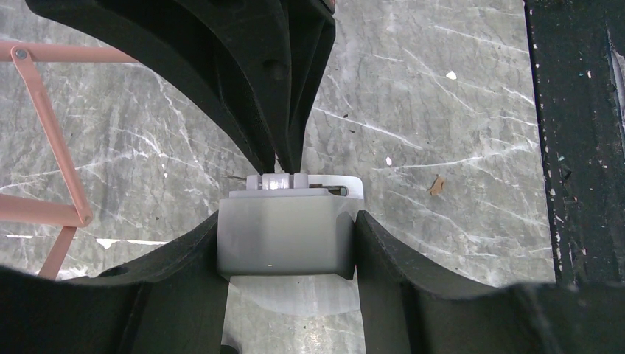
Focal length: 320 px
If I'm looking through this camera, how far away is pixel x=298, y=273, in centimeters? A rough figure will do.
10 cm

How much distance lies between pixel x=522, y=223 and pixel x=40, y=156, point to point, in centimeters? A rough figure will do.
50 cm

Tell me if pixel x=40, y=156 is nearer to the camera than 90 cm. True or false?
true

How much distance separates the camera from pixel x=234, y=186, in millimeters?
317 mm

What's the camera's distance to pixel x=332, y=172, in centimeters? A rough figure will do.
31 cm

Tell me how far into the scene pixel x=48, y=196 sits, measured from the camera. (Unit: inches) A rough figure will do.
14 in

